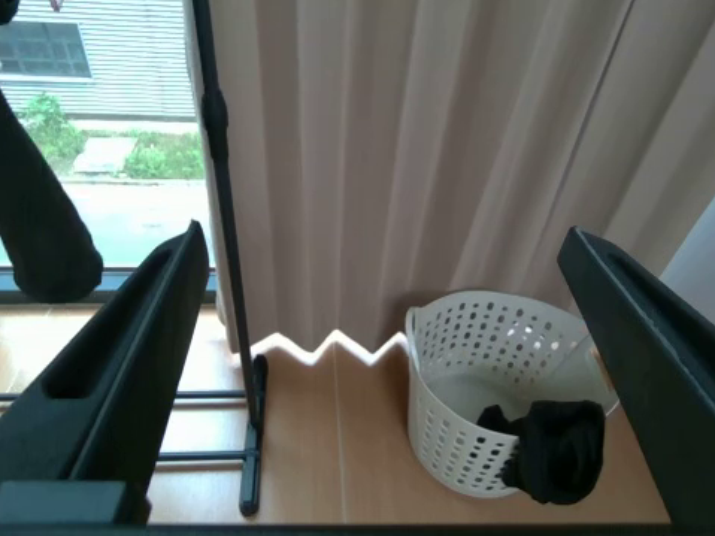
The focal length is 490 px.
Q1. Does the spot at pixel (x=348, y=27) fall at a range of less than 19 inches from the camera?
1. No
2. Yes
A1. 1.

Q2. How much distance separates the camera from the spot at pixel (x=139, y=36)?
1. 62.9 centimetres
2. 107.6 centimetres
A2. 2.

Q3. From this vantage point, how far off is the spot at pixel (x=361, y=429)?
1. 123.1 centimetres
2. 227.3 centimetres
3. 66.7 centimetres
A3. 1.

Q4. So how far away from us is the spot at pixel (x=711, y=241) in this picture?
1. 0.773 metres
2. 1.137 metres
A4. 2.

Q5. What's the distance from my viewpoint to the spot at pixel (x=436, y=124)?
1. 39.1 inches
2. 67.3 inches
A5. 1.

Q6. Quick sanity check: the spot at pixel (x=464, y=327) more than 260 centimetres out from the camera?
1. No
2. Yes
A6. 1.

